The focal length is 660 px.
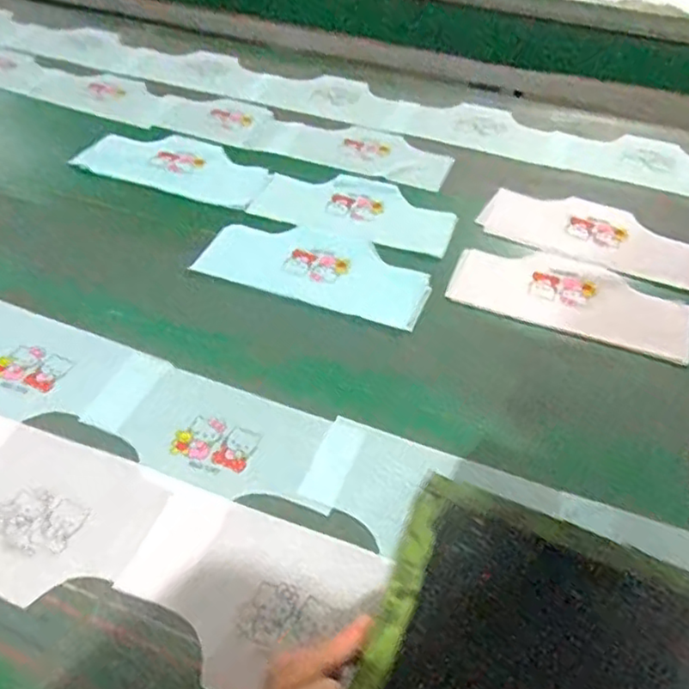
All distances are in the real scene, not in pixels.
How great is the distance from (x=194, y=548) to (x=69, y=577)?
0.358ft

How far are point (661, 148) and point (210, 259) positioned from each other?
0.767 m

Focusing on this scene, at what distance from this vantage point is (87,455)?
666mm

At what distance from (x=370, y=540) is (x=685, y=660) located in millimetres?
263

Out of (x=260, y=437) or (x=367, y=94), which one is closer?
(x=260, y=437)

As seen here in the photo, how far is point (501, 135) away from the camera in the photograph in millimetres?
1165

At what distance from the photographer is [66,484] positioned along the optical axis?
0.637 meters

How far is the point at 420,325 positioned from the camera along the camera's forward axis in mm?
816

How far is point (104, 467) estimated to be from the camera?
0.654 m

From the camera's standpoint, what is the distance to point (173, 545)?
0.596m

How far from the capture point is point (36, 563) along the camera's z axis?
23.07 inches

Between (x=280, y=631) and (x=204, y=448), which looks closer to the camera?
(x=280, y=631)

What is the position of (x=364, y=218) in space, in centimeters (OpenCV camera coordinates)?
(2.9, -18.4, 96.2)

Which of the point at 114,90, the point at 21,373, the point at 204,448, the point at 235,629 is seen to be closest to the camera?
the point at 235,629

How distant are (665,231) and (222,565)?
0.775 metres

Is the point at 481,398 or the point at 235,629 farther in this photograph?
the point at 481,398

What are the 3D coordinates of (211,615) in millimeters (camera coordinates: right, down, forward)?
(-112, 229, 556)

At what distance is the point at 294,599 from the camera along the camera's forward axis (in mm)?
567

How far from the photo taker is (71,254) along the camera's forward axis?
3.863 feet

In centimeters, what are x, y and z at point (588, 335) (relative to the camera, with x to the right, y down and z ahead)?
(29.9, -1.1, 80.8)

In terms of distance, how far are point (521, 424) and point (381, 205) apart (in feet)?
1.404

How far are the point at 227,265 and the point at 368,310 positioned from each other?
0.208 metres

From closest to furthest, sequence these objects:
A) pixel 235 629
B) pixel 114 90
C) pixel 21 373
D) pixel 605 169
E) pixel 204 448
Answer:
pixel 235 629, pixel 204 448, pixel 21 373, pixel 605 169, pixel 114 90
